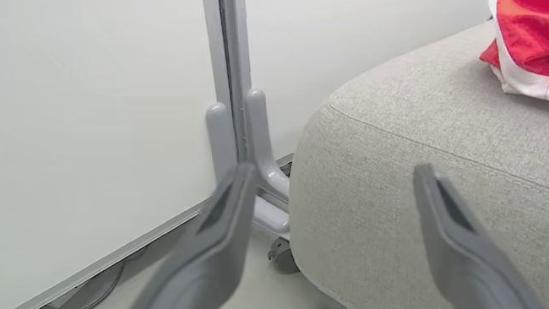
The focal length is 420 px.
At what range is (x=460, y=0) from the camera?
114.8 centimetres

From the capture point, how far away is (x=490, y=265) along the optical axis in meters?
0.070

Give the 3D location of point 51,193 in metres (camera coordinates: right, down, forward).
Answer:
(-0.270, 0.048, 0.562)

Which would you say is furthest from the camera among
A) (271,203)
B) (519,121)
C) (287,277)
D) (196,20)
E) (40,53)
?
(271,203)

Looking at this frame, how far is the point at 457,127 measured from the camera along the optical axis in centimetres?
33.9

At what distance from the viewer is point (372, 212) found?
384mm

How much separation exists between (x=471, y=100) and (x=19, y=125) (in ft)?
1.596

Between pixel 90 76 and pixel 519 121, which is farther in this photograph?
pixel 90 76

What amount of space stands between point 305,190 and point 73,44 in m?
0.317

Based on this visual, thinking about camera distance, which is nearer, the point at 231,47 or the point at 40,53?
the point at 40,53

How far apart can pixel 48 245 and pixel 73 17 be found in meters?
0.288

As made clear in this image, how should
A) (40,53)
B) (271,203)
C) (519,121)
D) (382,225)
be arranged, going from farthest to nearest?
(271,203) > (40,53) > (382,225) > (519,121)

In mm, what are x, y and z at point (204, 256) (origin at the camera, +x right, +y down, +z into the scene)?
(-12, 19, 80)

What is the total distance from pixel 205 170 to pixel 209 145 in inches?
1.76

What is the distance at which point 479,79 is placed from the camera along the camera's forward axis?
0.391m

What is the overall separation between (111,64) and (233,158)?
0.858 feet

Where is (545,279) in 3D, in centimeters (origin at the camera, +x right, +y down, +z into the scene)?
(19.4, 9.1, 27.0)

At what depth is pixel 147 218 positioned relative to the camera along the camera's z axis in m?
0.672

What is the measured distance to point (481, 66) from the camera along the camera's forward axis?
416 millimetres

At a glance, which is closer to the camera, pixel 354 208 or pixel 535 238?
pixel 535 238

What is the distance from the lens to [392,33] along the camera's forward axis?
3.161 ft

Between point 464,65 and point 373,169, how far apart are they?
0.171m

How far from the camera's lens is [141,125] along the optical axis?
2.007ft
